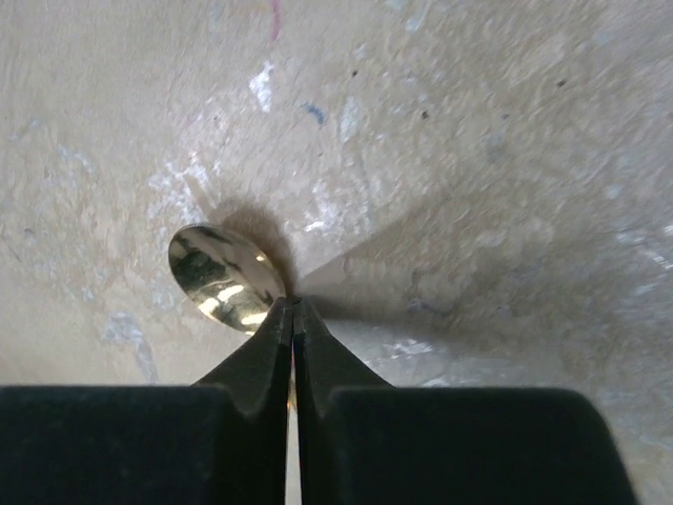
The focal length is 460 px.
What's the along-axis gap between the gripper tips and the gold spoon? (Unit: mm)

7 mm forward.

gripper to the gold spoon: go left or go right?

Hmm, left.

